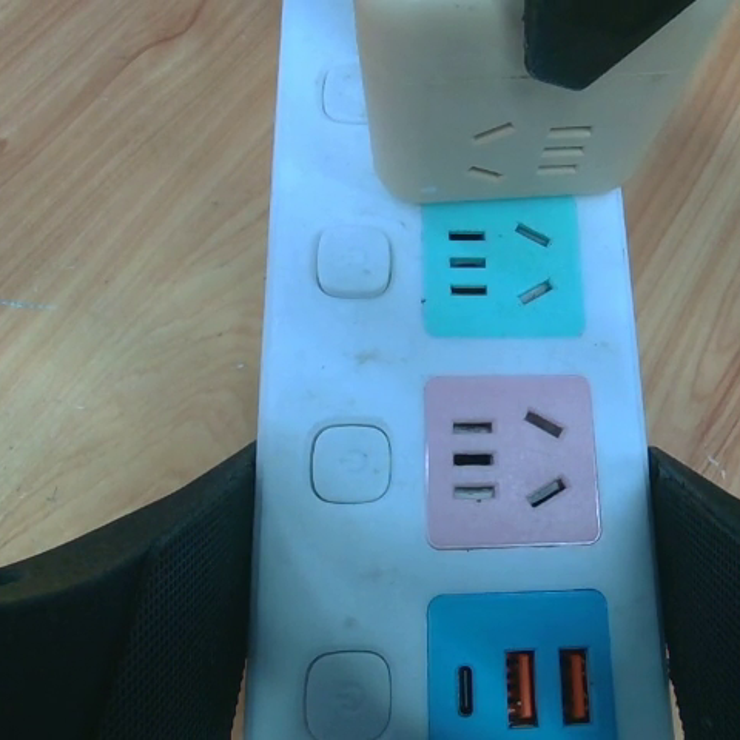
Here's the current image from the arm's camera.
Hey, the place where the beige plug at (484,134) is: how would the socket at (511,427) have to move to get there, in the camera's left/right, up/down and forward/back? left: 0.5 cm / up: 5.4 cm / back: 1.2 cm
Against the white power strip at (447,492), is the beige plug at (484,134) down or up in the picture? up
